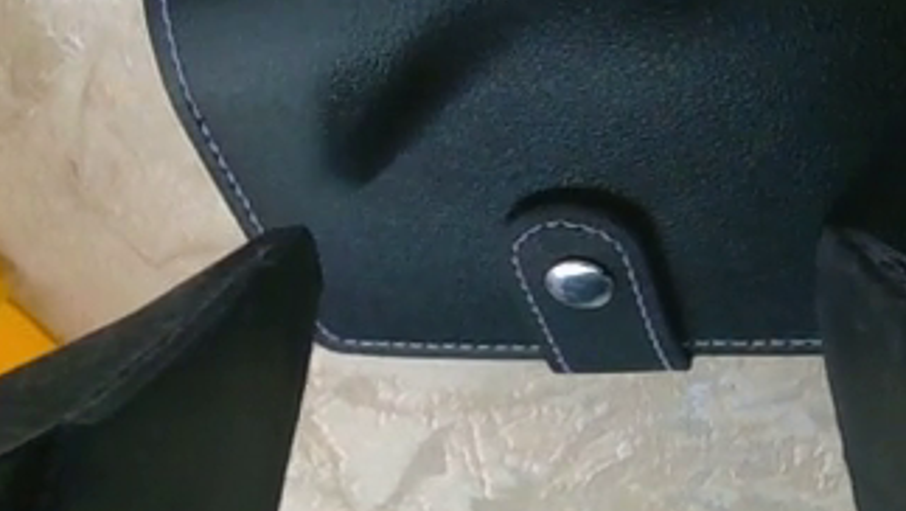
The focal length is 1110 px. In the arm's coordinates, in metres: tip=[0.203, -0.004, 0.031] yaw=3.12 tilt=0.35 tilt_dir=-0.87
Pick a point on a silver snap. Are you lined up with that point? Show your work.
Silver snap: at (582, 284)
Spot straight below the gripper: (569, 240)
Gap right in the picture ≈ 0.002 m
Gap up in the picture ≈ -0.008 m
Picture right, in the arm's axes = (cos(yaw), sin(yaw)) = (cos(3.12), sin(3.12)) = (-1.000, 0.022)
Picture up, in the arm's axes = (-sin(yaw), cos(yaw)) = (-0.022, -1.000)
Move = gap right × picture right + gap up × picture up = 0.002 × (-1.000, 0.022) + (-0.008) × (-0.022, -1.000) = (-0.002, 0.008) m
Target = tip + move = (0.203, -0.004) + (-0.002, 0.008) = (0.201, 0.004) m
Length of the move = √((-0.002)² + 0.008²) = 0.008 m
Lined up (within 0.02 m)? 0.008 < 0.02, so yes
